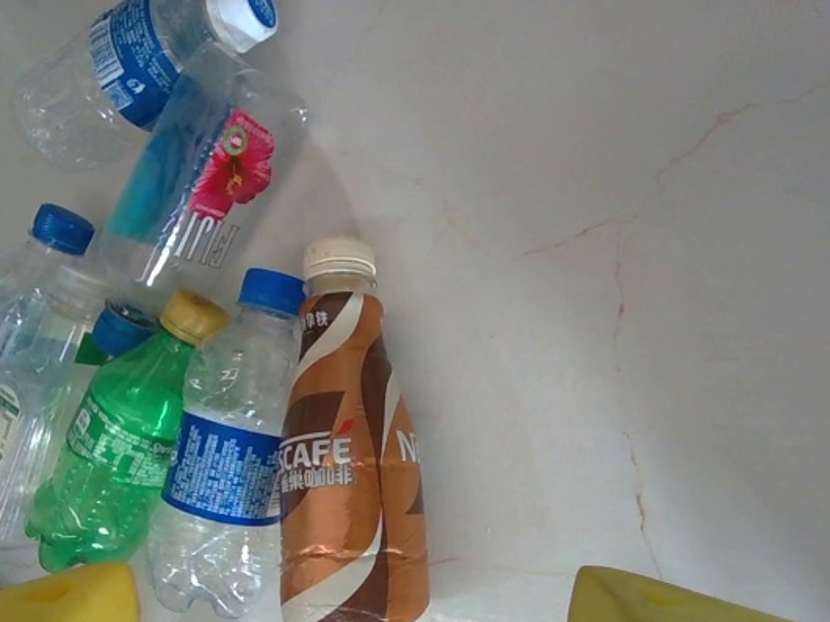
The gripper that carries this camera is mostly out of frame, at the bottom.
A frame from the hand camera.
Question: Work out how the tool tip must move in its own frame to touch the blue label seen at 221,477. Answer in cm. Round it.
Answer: 6 left, 8 down and 14 forward

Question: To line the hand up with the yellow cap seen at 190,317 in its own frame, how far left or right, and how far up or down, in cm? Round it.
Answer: 8 left and 3 down

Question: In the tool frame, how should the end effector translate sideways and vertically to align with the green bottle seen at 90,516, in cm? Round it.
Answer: 13 left and 13 down

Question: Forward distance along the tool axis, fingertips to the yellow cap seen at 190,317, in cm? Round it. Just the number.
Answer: 20

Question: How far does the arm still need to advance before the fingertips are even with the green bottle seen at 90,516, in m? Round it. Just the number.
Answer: 0.17

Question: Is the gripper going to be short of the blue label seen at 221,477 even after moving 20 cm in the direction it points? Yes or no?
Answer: No

